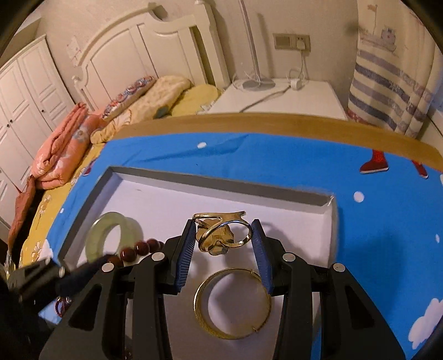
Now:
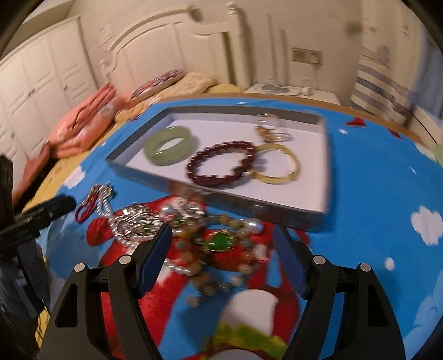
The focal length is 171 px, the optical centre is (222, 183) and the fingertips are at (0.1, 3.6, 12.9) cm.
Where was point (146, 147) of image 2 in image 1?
[87, 246]
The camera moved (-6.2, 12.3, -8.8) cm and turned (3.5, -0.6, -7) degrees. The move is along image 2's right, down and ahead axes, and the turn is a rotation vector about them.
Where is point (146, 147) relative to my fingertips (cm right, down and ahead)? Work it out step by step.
Match in image 1: (87, 246)
Lens distortion: too large to triangulate
Depth ≈ 24.2 cm
Right of the camera ≈ -11.7 cm
Down from the camera ≈ -5.5 cm
From the fingertips = (right, down, depth) - fingertips = (-11.7, -5.5, 24.2) - (0.1, 3.6, 12.9) = (-11.8, -9.1, 11.3) cm
Would the fingertips close on that exact spot? no
